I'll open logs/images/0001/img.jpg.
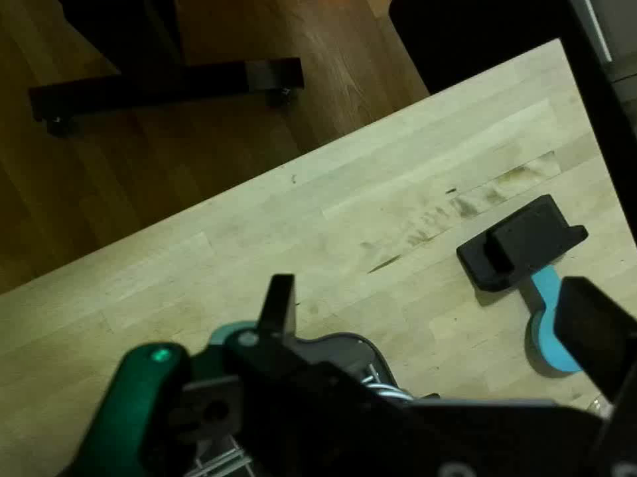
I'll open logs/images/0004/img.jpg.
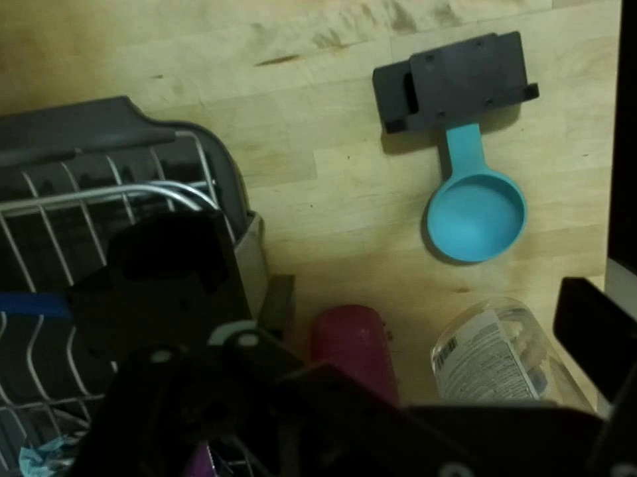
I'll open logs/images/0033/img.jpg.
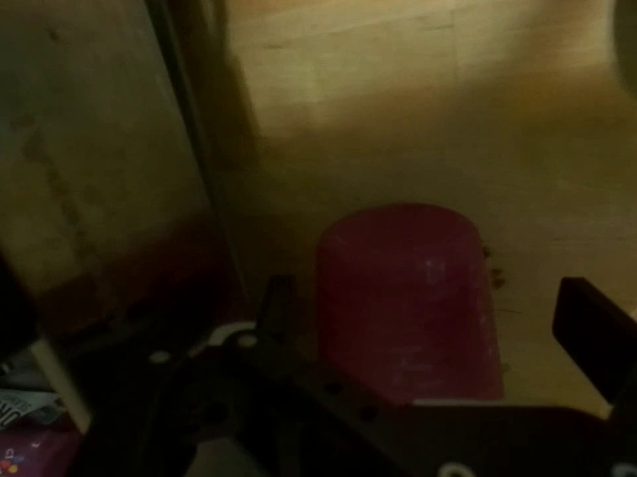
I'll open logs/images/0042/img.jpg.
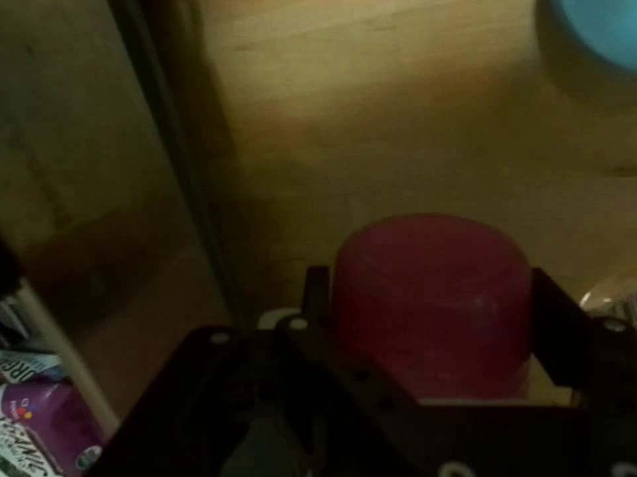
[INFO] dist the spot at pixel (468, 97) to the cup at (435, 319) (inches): 3.9
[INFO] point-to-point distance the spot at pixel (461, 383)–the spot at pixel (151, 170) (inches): 4.6
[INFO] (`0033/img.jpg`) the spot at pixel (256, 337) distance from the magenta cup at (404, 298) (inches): 2.3
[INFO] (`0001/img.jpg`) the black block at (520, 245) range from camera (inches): 16.2
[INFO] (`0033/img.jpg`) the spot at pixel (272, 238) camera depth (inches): 8.9
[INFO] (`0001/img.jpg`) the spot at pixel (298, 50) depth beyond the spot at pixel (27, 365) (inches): 34.9
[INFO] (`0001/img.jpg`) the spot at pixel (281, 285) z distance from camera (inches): 5.7
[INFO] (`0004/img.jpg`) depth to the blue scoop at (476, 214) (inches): 14.9
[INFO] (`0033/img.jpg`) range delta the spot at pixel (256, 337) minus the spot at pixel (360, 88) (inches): -2.5
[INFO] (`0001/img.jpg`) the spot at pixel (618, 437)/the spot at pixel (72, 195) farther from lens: spot at pixel (72, 195)
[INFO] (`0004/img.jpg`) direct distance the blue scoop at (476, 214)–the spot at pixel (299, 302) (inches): 6.5
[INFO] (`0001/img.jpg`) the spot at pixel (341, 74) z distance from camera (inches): 51.4
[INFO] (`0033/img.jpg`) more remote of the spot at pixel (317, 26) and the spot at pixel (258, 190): spot at pixel (258, 190)
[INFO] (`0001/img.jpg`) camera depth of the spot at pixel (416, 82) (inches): 52.2
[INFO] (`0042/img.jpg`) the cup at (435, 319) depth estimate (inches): 5.1
